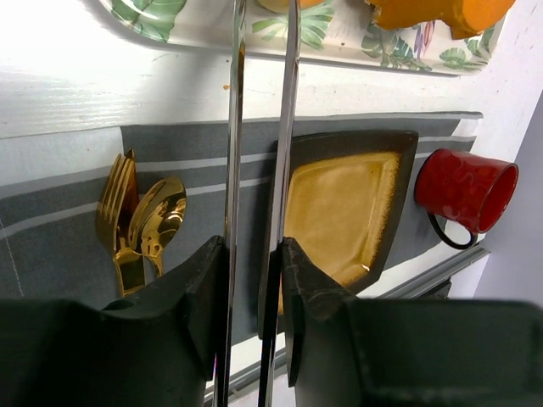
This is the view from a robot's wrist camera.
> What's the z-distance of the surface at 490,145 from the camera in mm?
I'd estimate 537 millimetres.
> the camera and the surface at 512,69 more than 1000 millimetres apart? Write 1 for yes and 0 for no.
0
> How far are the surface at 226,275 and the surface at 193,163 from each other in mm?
About 109 millimetres, straight-line.
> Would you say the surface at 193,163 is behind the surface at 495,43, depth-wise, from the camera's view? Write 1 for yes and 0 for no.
0
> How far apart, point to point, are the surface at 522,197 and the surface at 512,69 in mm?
approx 305 millimetres
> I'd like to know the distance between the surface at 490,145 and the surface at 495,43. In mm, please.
I get 199 millimetres.
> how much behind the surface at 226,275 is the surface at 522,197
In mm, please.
525 millimetres farther.
